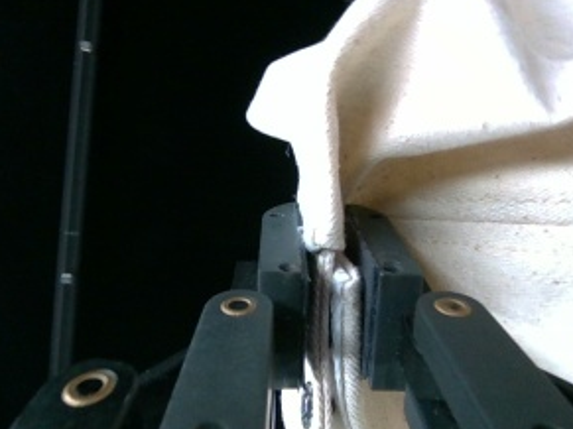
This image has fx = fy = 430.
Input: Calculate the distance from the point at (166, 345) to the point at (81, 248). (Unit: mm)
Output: 358mm.
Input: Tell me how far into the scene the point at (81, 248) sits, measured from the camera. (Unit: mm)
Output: 1068mm.
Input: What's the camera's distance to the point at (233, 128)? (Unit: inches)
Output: 46.2in.
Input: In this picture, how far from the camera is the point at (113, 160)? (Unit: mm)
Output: 1063mm.
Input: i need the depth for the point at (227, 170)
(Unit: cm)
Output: 118.8cm.
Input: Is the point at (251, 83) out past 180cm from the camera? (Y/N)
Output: N.
